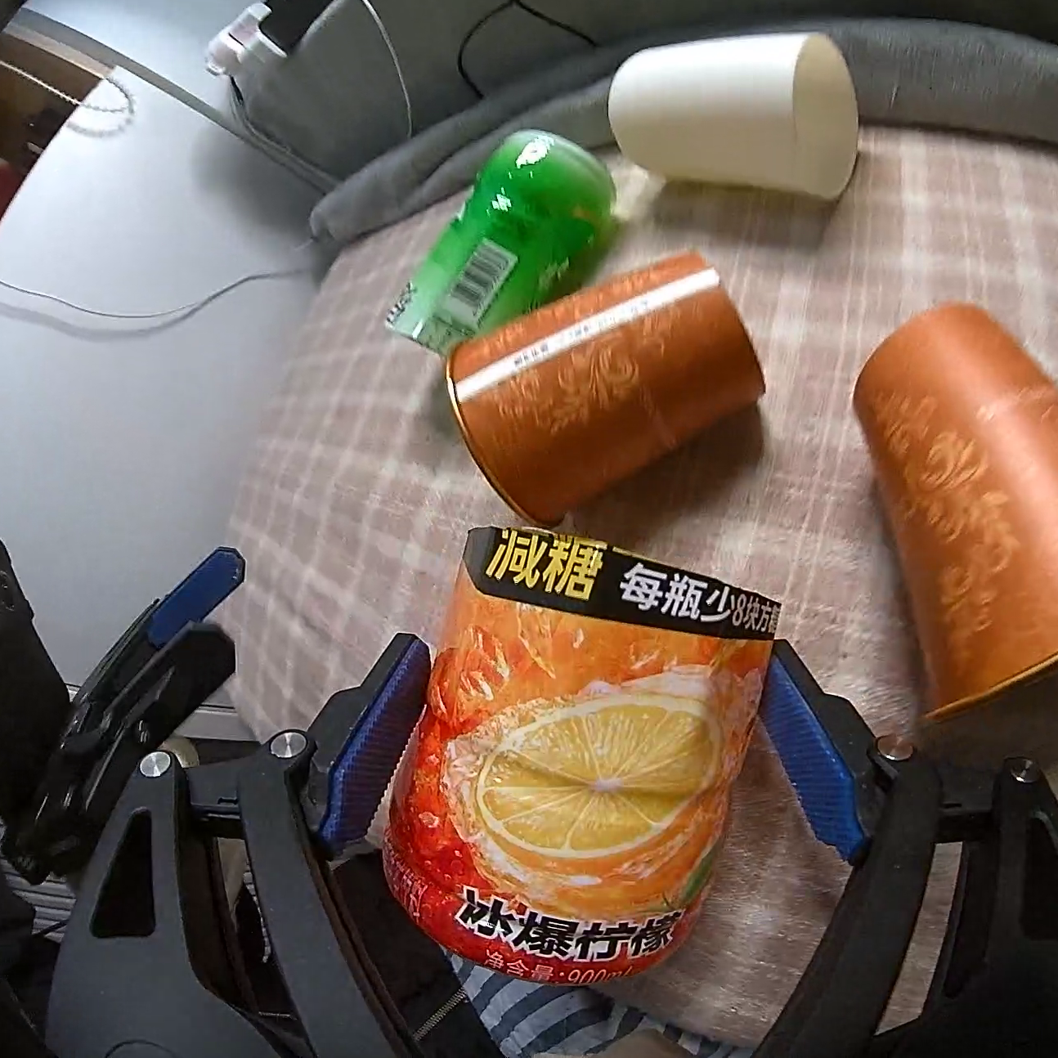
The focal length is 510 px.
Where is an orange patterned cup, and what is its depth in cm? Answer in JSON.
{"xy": [603, 380], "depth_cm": 13.2}
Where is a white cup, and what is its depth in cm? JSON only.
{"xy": [757, 111], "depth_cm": 12.7}
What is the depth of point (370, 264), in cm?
36.9
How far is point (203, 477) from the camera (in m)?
0.409
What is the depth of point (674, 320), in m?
0.127
